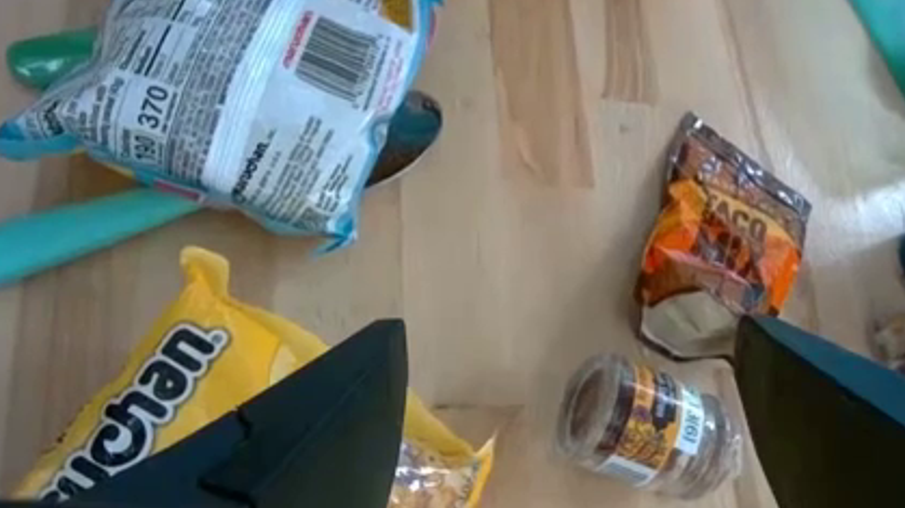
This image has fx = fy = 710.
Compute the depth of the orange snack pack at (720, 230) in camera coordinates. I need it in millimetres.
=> Approximately 304 millimetres.
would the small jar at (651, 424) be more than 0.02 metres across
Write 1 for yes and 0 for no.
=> 1
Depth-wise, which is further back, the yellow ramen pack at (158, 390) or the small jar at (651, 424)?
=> The small jar, it's more distant.
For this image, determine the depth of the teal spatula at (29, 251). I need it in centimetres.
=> It's about 21.6 centimetres away.
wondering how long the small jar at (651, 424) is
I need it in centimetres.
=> Approximately 6.6 centimetres.
